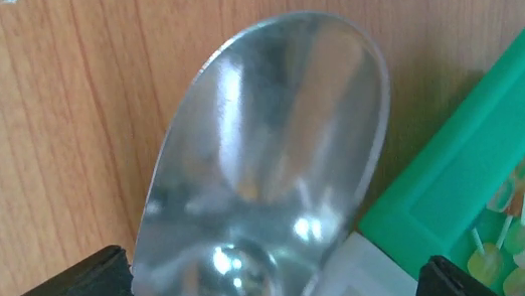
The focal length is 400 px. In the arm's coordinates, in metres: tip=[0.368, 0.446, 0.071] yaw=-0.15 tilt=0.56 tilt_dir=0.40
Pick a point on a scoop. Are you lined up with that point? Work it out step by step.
Scoop: pixel (272, 144)
Spot straight below the gripper: (220, 216)
Error right in the picture ≈ 0.018 m
Error up in the picture ≈ 0.023 m
Picture right, in the arm's axes = (cos(yaw), sin(yaw)) = (cos(-0.15), sin(-0.15)) = (0.989, -0.149)
Picture up, in the arm's axes = (-sin(yaw), cos(yaw)) = (0.149, 0.989)
Move = error right × picture right + error up × picture up = 0.018 × (0.989, -0.149) + 0.023 × (0.149, 0.989) = (0.021, 0.020) m
New position = tip + move = (0.368, 0.446) + (0.021, 0.020) = (0.389, 0.466) m
Distance to move = √(0.021² + 0.020²) = 0.029 m
Lined up (within 0.02 m)? 0.029 ≥ 0.02, so no
